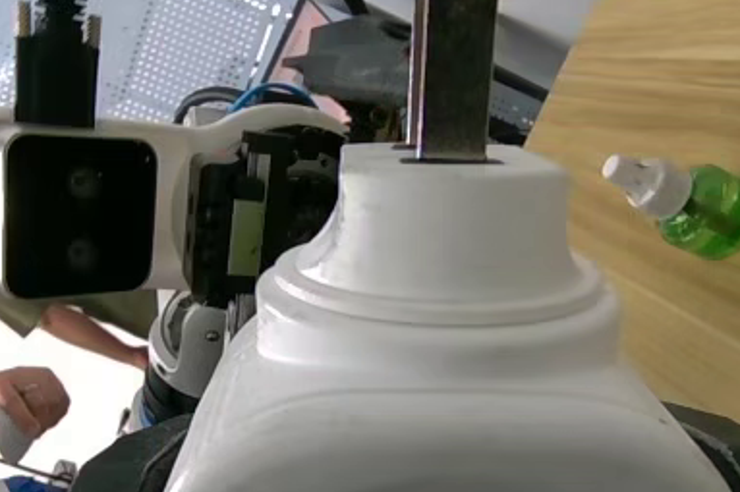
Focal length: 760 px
**If this image were displayed normally, would the white cap at pixel 655,188 show up on the right or left half?**
right

**Tapping the green bottle at pixel 708,209 on its left edge sends it which way, toward the centre or away from the centre of the image?**
away from the centre

